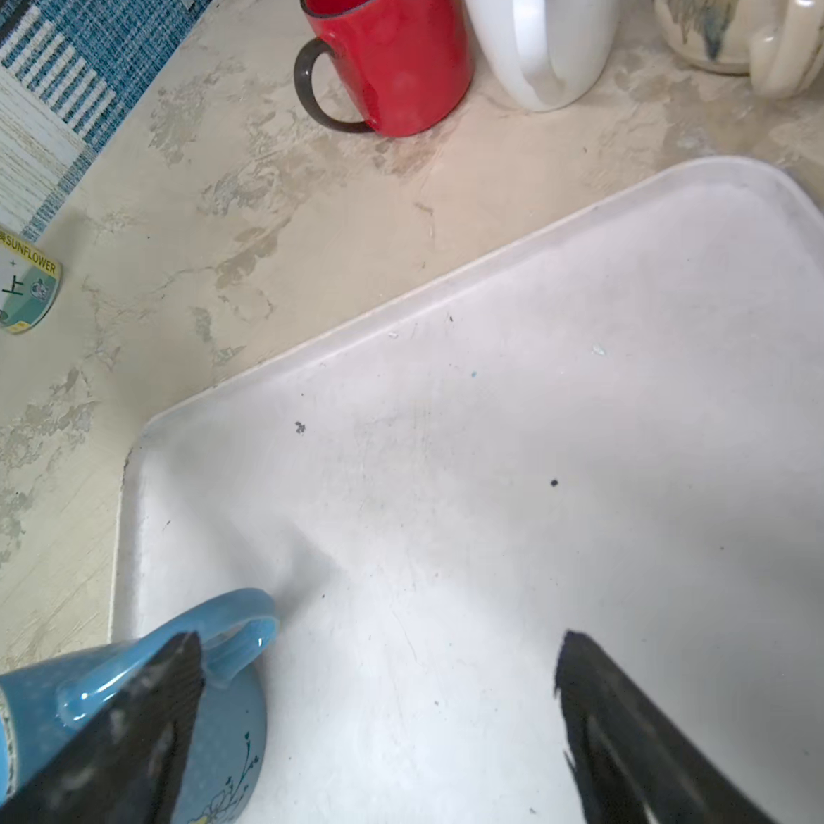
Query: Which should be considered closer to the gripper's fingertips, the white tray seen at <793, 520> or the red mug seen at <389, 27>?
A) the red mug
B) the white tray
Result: B
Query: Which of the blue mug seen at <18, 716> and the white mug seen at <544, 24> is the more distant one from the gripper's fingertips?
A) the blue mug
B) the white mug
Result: B
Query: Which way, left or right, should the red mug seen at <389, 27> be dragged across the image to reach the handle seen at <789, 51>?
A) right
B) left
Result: A
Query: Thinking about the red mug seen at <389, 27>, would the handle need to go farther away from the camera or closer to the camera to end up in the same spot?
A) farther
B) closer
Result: A
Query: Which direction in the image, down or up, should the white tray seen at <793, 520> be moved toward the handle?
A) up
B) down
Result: A
